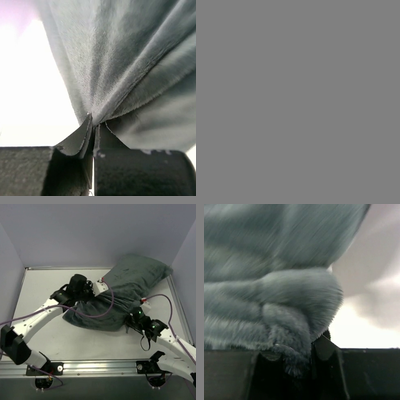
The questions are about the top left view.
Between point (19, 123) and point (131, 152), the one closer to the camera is point (131, 152).
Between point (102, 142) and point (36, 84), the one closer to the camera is point (102, 142).
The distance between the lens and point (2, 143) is 55.8 centimeters.
